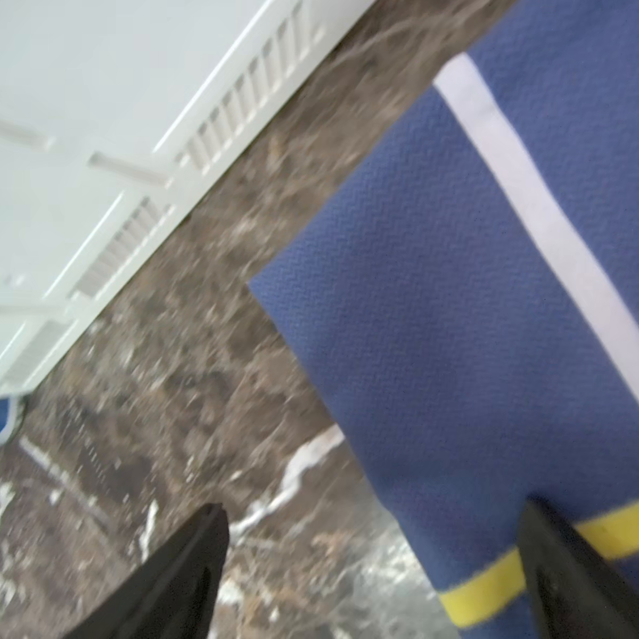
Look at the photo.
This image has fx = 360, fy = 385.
**Question:** Estimate the sideways and vertical offset of the blue cloth at (580, 222) from the gripper's line of sight. Use metres. Roughly is fine. Just the number. Positive means right and down.
**Answer:** 0.05, -0.07

**Question:** Depth of the blue cloth at (580, 222) from the viewer (metres)? Roughly is fine. Just the number.
**Answer:** 0.09

